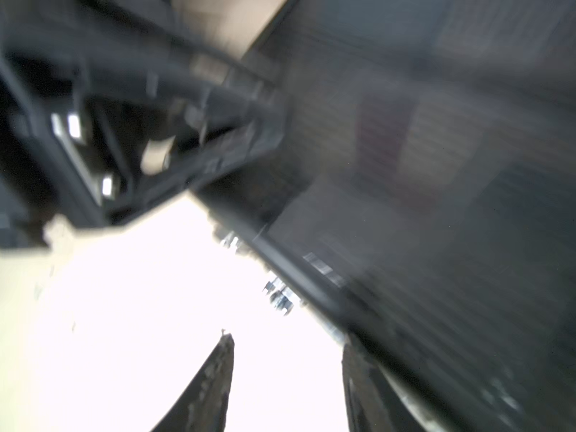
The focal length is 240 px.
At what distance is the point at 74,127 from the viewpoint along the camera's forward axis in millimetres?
78

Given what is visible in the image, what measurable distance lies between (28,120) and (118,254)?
185mm

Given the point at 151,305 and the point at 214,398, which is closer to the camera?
the point at 214,398

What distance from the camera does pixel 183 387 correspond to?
0.179 meters

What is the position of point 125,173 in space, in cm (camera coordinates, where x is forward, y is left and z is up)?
(9.9, 6.6, 1.6)

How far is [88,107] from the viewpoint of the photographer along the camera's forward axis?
0.079 metres

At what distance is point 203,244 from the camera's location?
8.16 inches

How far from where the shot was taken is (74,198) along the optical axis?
0.305 feet

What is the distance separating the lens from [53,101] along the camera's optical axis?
2.89 inches

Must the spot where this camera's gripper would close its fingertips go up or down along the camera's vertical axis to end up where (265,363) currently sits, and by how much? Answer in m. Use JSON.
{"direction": "down", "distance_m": 0.045}

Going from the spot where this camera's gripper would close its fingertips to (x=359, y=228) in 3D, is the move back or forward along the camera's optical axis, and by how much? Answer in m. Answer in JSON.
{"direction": "forward", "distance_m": 0.049}

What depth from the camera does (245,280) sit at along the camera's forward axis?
189 mm

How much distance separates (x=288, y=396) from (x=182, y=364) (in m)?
0.084

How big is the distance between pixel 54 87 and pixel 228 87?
0.175 ft

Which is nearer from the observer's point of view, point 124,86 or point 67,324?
point 124,86

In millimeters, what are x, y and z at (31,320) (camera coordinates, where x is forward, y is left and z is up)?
(235, 248, -94)

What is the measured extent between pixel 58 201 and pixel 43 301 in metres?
0.225

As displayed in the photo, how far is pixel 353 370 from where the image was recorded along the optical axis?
0.084 meters

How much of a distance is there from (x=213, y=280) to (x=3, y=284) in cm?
25.1

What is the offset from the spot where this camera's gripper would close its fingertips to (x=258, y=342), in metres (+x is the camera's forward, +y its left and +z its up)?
(0.078, 0.022, -0.034)

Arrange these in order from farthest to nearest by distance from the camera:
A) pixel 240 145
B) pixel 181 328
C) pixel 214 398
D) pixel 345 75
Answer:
pixel 181 328 > pixel 345 75 > pixel 240 145 > pixel 214 398

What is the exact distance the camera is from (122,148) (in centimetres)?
9.4

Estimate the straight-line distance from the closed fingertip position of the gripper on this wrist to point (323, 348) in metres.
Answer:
0.077

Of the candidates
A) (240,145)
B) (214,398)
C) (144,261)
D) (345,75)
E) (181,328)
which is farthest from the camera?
(144,261)

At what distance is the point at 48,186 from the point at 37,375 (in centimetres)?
23.4

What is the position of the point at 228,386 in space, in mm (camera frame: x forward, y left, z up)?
(88, 22, -57)

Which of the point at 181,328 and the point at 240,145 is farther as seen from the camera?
the point at 181,328
